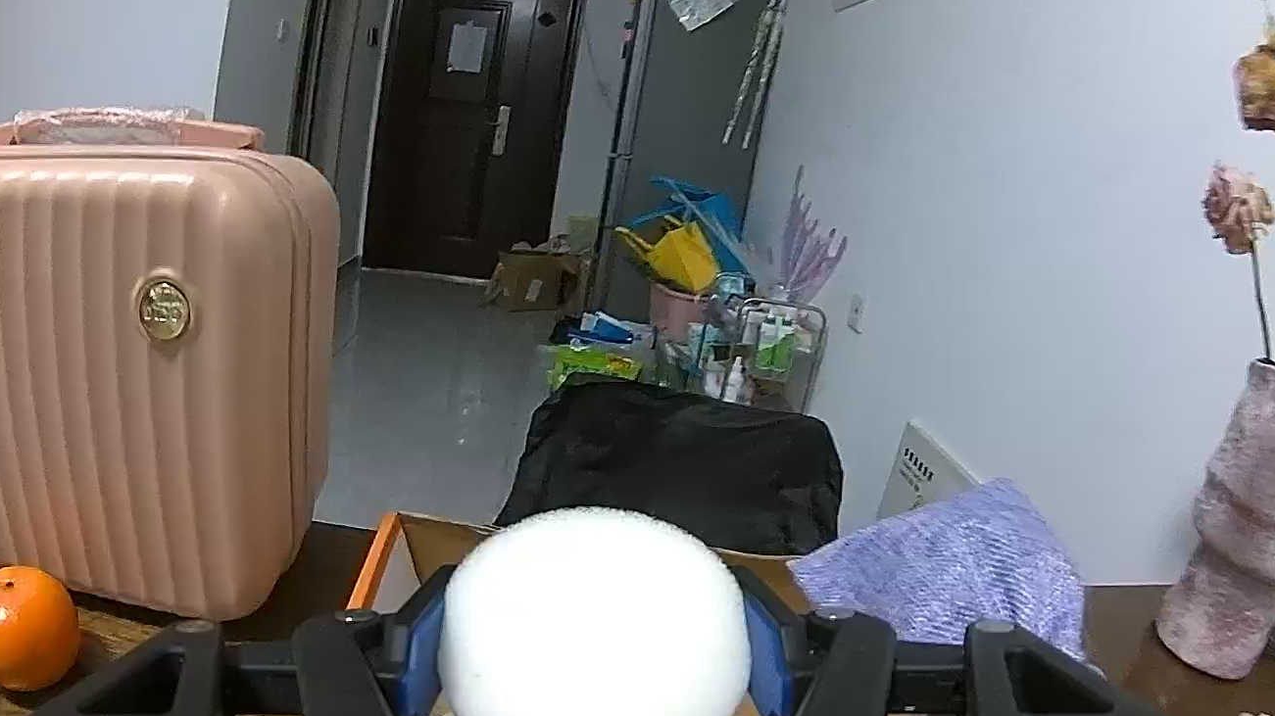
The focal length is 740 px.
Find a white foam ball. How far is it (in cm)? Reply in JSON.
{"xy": [593, 640], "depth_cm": 10.6}
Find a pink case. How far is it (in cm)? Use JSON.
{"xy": [83, 375], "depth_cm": 27.2}
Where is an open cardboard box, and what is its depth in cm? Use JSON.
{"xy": [397, 551], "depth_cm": 34.2}
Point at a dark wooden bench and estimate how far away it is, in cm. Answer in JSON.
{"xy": [1191, 689], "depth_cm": 38.6}
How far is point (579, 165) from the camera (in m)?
4.424
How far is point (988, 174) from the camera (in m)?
1.182
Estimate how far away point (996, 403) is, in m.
1.119
